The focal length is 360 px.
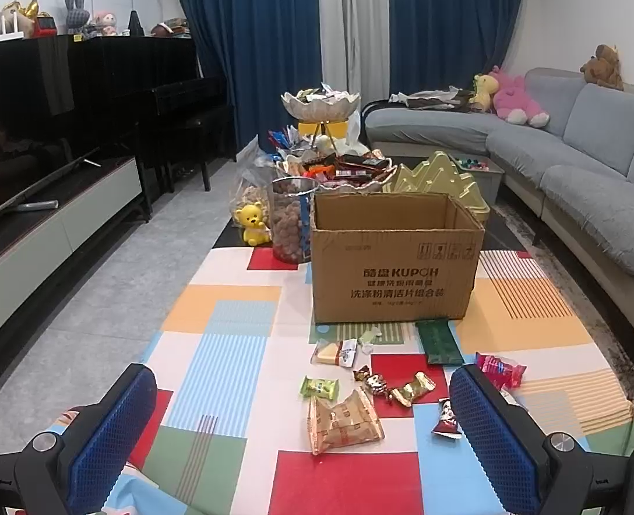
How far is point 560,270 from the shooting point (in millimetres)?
1304

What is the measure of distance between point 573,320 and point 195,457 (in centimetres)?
60.4

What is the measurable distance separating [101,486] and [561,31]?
3.331 m

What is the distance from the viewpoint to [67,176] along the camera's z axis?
1.485m

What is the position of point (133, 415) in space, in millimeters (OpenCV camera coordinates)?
(-52, 45, 86)

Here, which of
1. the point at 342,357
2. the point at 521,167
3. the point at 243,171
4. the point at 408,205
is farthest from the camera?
the point at 521,167

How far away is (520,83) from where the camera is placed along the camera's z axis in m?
2.312

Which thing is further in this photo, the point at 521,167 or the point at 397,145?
the point at 397,145

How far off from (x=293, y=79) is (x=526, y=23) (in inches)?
84.41

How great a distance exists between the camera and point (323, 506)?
0.288 metres

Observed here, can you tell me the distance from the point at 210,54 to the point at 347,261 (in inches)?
111.92

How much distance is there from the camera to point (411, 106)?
2.154 metres

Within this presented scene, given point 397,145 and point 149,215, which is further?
point 397,145

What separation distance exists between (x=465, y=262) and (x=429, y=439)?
0.773ft

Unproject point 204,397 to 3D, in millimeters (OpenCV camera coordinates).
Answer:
(-140, 175, 410)

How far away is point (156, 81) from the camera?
207.1 cm

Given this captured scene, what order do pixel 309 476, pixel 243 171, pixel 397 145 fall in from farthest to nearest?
pixel 397 145, pixel 243 171, pixel 309 476

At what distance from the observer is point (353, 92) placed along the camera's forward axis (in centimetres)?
261.8

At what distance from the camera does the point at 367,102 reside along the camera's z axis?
2702 mm

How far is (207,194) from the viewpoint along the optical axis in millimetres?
2199

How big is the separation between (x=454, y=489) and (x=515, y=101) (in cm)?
260.3

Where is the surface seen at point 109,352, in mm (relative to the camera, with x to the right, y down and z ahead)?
(-684, 312, 1014)

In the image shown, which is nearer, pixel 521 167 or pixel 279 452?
pixel 279 452
